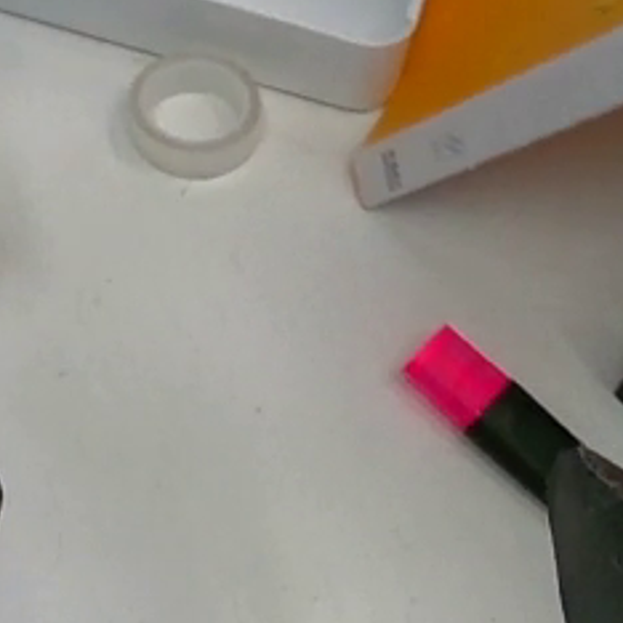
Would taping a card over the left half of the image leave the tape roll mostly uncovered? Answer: no
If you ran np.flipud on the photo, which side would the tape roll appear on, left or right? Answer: left
